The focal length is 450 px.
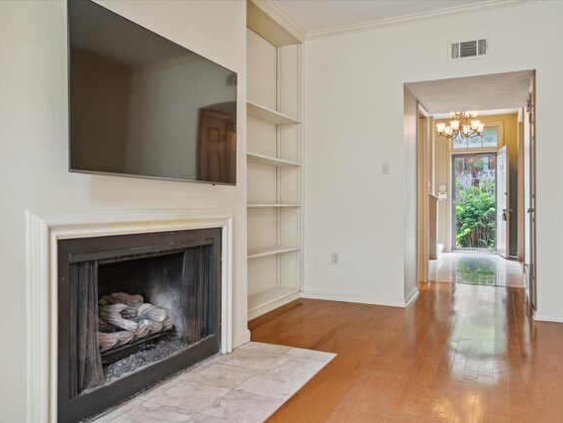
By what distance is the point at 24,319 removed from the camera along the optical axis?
170 centimetres

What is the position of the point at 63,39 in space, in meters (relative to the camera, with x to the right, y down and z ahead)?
(-0.89, -0.70, 1.85)

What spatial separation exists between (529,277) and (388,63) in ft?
8.13

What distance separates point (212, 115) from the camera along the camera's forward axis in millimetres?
2656

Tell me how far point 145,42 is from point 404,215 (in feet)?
9.56

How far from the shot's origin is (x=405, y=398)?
7.29ft

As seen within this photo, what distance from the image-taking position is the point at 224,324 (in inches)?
113

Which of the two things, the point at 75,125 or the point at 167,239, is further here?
the point at 167,239

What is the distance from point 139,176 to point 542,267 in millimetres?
3364

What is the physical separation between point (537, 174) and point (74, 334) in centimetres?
366

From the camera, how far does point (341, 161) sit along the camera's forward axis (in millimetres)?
4526

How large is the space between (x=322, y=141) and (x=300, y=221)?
33.6 inches

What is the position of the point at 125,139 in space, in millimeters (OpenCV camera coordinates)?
(-687, -318, 1986)

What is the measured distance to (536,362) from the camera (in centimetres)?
273

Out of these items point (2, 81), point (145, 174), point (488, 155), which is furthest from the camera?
point (488, 155)

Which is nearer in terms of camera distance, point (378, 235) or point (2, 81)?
point (2, 81)

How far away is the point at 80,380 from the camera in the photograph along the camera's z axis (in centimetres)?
195

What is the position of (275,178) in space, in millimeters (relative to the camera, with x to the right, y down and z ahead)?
(-61, -339, 4662)

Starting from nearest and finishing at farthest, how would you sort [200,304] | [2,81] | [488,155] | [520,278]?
[2,81] → [200,304] → [520,278] → [488,155]

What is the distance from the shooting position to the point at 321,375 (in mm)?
2524

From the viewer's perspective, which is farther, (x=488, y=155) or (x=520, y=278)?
(x=488, y=155)

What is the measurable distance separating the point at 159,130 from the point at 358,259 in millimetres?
2769

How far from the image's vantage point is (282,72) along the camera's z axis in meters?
4.68
